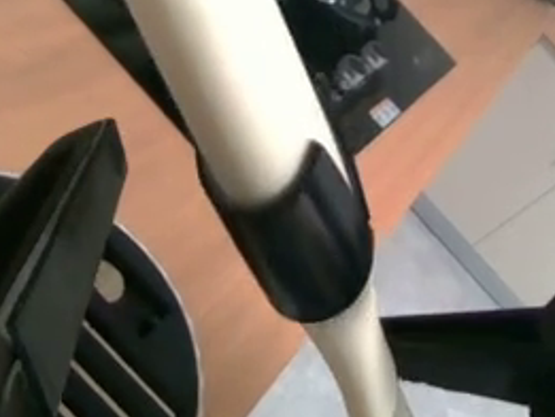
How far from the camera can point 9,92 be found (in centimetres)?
50.3

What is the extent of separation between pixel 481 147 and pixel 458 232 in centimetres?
27.3

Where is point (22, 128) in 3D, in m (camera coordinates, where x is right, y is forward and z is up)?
(-0.175, 0.493, 0.056)

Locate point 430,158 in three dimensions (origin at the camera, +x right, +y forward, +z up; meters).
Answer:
(0.185, 0.822, 0.061)

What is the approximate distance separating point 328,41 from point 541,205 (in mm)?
1141

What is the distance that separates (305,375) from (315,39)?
87.4cm

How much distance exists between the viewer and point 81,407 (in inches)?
9.26

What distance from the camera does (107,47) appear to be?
0.583 m

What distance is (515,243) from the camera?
1839 mm

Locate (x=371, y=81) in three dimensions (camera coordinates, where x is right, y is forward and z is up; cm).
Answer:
(11.4, 82.1, 15.2)

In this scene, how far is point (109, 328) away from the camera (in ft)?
0.854

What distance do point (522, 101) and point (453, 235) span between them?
45.5cm

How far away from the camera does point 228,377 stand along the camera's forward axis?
49.0 cm

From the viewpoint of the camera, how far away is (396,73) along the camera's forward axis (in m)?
0.883

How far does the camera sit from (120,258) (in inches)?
11.16

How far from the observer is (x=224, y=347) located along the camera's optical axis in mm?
502
